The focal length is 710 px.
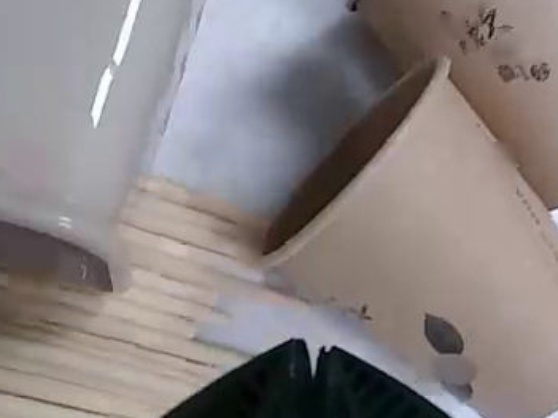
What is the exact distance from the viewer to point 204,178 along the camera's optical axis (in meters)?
0.23

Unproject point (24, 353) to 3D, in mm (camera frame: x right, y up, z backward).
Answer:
(-71, -41, -208)

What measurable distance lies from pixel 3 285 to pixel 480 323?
0.13m

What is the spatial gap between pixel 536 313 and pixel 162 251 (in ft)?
0.37

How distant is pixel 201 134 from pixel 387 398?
0.441 ft

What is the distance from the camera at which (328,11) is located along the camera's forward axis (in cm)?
24.2

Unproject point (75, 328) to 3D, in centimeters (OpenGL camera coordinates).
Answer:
(-5.9, -3.5, -21.6)

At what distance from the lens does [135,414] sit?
0.21 metres

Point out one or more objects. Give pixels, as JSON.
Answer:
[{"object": "basket wall", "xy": [21, 37]}]

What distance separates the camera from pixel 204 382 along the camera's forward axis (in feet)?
0.71

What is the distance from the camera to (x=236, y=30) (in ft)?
0.78

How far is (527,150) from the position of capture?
0.20 metres

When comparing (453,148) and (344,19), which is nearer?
(453,148)

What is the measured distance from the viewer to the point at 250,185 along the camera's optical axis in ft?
0.76

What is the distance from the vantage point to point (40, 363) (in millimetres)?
208

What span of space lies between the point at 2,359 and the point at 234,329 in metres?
0.07
